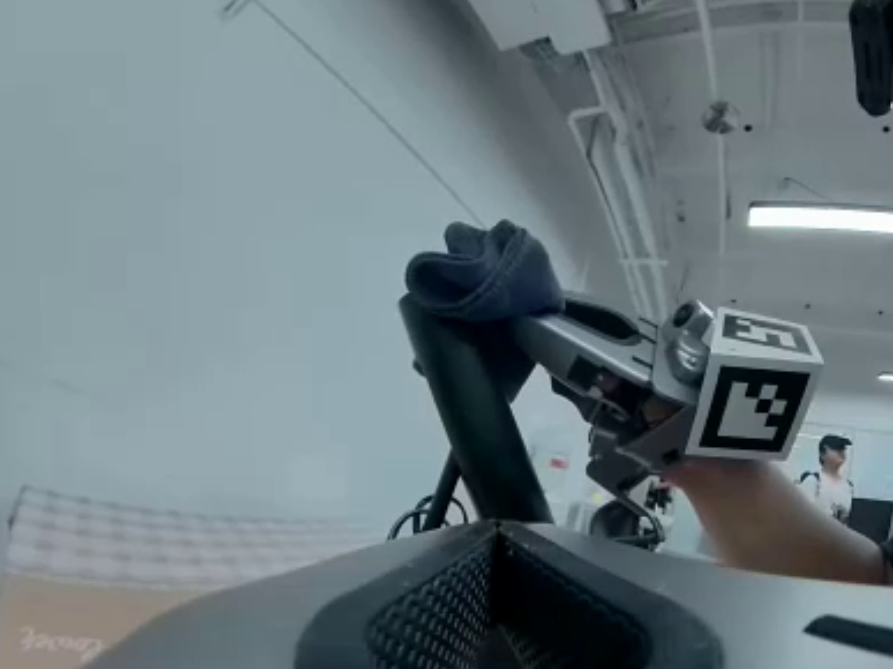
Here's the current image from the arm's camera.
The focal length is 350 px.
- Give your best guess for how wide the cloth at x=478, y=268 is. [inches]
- 2.3in
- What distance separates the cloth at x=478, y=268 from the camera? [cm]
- 19.8cm
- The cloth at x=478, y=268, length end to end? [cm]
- 8.8cm
